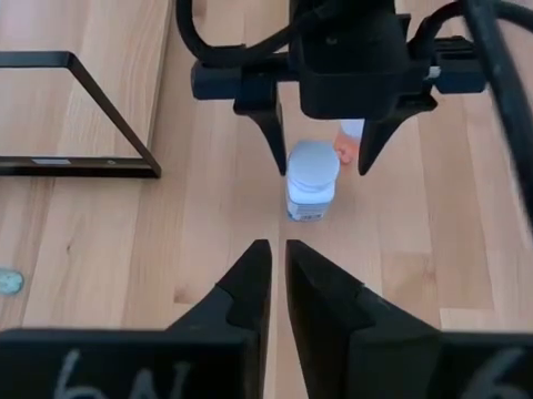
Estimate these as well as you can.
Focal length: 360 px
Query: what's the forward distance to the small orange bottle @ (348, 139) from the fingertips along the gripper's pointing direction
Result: 22.8cm
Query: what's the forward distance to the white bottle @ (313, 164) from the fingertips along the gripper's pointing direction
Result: 17.0cm
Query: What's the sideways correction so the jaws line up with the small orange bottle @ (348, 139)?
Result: 8.4cm to the right
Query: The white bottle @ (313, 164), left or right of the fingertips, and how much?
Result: 4.3cm to the right
